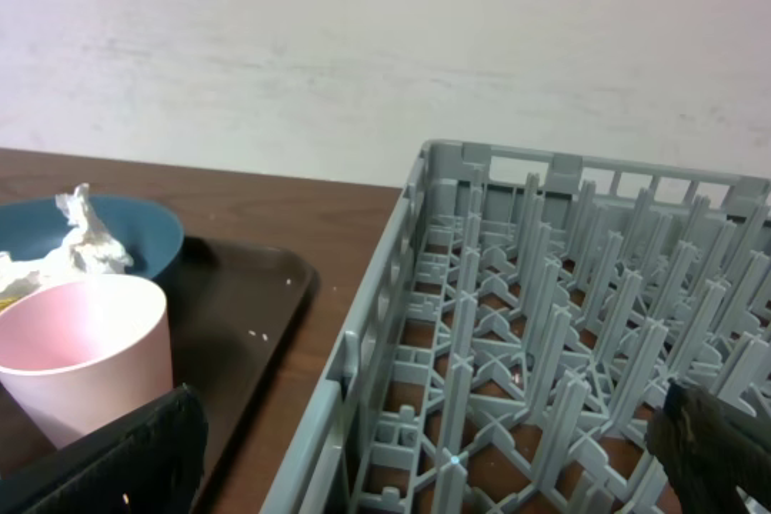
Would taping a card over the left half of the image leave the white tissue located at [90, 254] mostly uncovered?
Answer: no
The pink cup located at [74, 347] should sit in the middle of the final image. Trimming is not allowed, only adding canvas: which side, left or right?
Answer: left
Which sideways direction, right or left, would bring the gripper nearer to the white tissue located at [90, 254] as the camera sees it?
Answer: left
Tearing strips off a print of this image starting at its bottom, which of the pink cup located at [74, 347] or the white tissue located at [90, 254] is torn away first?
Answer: the pink cup
